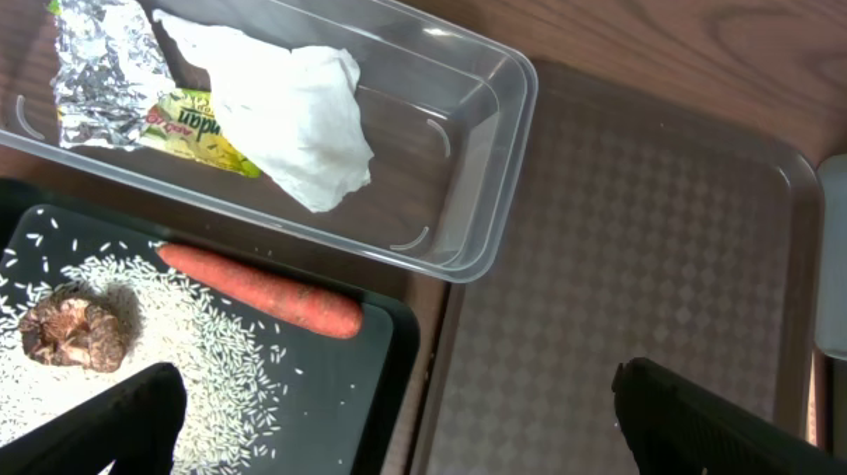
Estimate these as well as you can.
What is the two-direction offset between the gripper axis and the foil wrapper?

18.0 cm to the left, then 2.8 cm up

Still short of the foil wrapper after the jaws advance 10 cm straight ahead?

yep

Relative to my gripper, is the black tray at x=334, y=440 on the left or the right?

left

